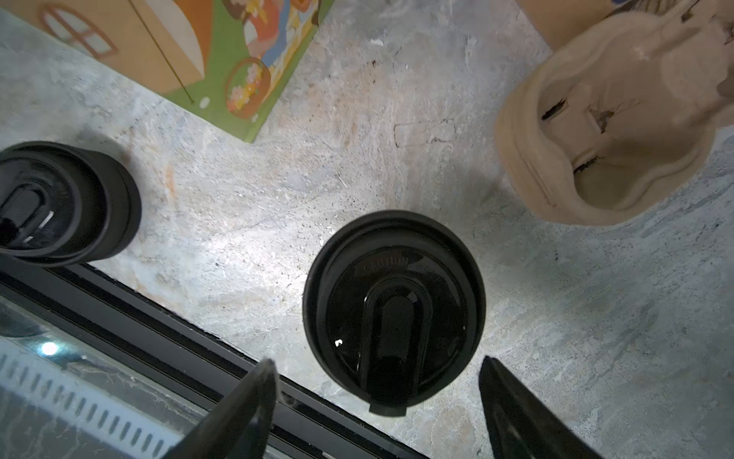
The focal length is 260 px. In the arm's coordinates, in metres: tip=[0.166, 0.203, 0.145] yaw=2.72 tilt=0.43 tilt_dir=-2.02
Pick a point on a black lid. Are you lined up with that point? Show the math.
Black lid: at (393, 295)
Spot straight below the gripper: (374, 345)
Gap right in the image ~ 0.008 m
Gap up in the image ~ 0.021 m
Image right, in the arm's axes = (cos(yaw), sin(yaw)) = (cos(2.72), sin(2.72)) = (-0.912, 0.409)
Image up, in the arm's axes = (-sin(yaw), cos(yaw)) = (-0.409, -0.912)
Move = gap right * image right + gap up * image up = 0.008 * (-0.912, 0.409) + 0.021 * (-0.409, -0.912) = (-0.016, -0.016) m
Goal = tip + move = (0.166, 0.203) + (-0.016, -0.016) = (0.150, 0.187) m
Length of the move = sqrt((-0.016)**2 + (-0.016)**2) = 0.023 m
Lined up (within 0.02 m)? 0.023 >= 0.02, so no
